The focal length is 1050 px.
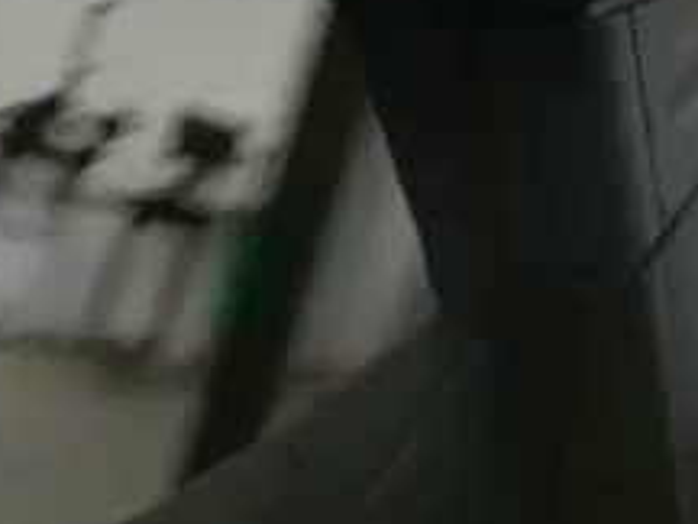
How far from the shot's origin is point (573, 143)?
0.300ft

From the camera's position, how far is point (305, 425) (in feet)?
0.261

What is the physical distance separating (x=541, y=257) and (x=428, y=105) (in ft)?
0.059

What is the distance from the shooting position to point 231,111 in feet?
15.252

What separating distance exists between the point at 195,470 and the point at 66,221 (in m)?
4.117

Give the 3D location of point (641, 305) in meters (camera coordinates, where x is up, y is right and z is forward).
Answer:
(-0.004, 0.028, 0.098)

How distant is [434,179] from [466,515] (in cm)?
3.0

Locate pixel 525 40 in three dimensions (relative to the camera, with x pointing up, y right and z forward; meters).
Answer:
(0.019, 0.015, 0.088)

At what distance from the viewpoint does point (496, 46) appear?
0.294 ft

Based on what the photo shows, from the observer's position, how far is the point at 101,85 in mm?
4664

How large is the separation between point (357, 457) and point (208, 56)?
15.482ft

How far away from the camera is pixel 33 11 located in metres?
4.698

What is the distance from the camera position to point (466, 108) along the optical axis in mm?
93

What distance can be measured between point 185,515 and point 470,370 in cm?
3.0

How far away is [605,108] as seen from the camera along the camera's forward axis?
0.294 ft

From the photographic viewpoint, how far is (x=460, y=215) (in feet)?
0.324

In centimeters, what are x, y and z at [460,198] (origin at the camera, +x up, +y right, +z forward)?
(0.6, 1.0, 9.8)
